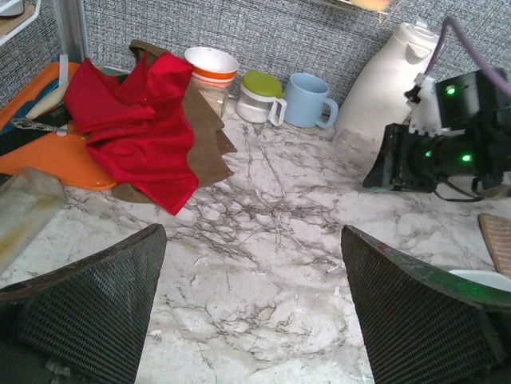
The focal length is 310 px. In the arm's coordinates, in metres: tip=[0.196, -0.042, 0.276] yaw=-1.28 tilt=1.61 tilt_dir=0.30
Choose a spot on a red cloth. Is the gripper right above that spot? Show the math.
Red cloth: pixel (140, 139)
Where the gripper would land: (188, 367)
Gap right in the image ≈ -0.118 m
Gap up in the image ≈ 0.293 m
Image right, in the arm's axes = (cos(yaw), sin(yaw)) = (cos(-1.28), sin(-1.28)) = (0.287, -0.958)
Image up, in the arm's axes = (-sin(yaw), cos(yaw)) = (0.958, 0.287)
Move = gap right * image right + gap up * image up = -0.118 * (0.287, -0.958) + 0.293 * (0.958, 0.287) = (0.247, 0.197) m
New position = tip + move = (0.196, -0.042) + (0.247, 0.197) = (0.443, 0.155) m
Distance to move = sqrt(0.247^2 + 0.197^2) = 0.316 m
Lined up (within 0.02 m)? 0.316 >= 0.02, so no
